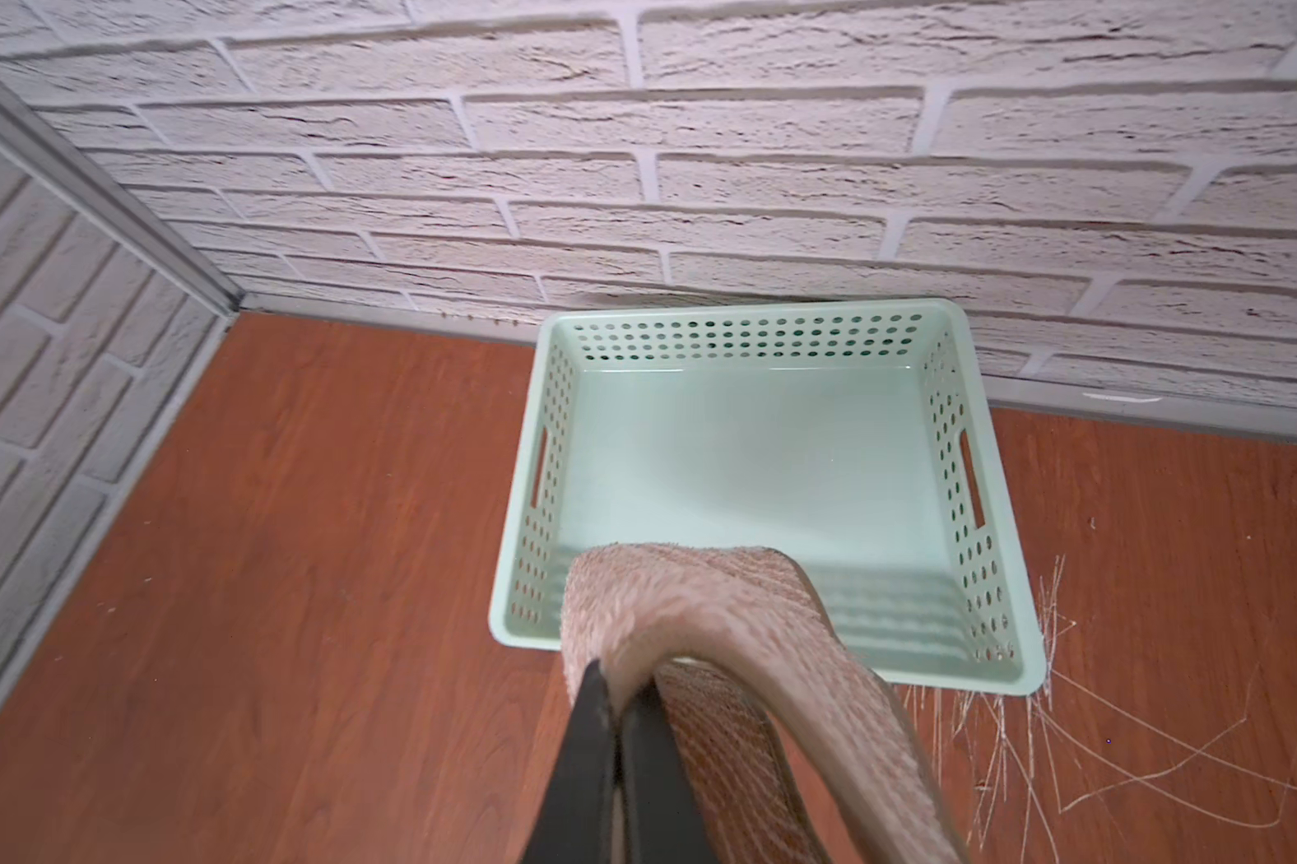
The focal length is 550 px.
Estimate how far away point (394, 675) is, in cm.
47.1
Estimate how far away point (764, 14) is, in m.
0.29
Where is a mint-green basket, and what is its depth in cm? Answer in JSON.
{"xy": [790, 427], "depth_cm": 49.1}
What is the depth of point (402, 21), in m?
0.34
